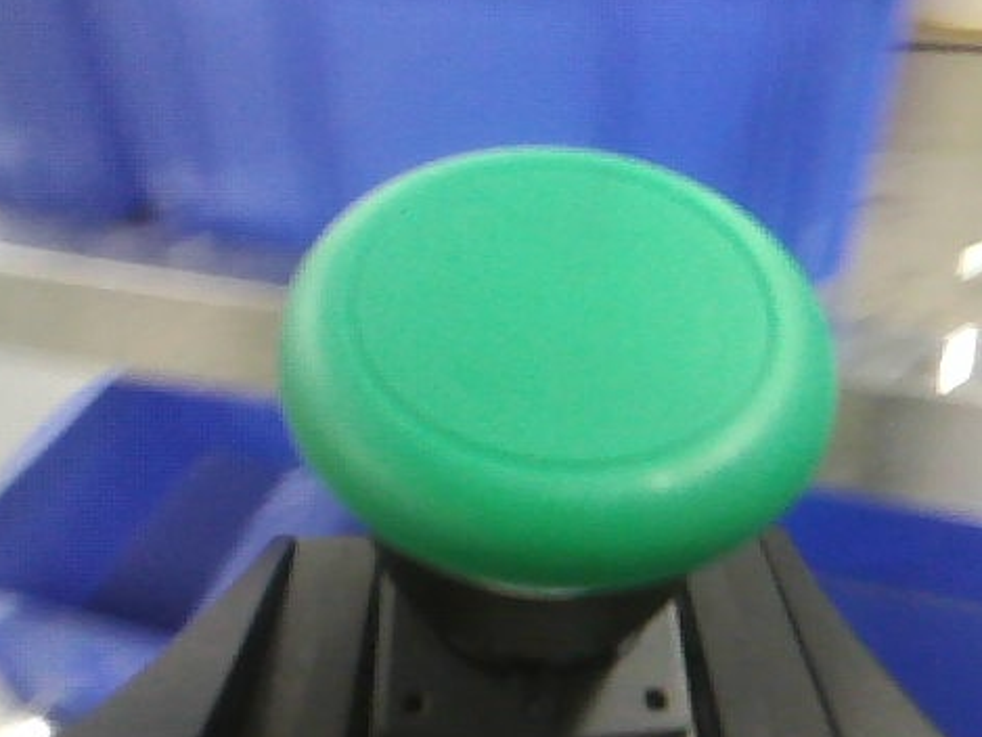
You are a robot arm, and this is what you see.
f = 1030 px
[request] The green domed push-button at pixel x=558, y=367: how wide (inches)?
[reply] about 1.7 inches
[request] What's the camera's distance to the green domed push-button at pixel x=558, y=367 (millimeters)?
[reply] about 76 millimeters
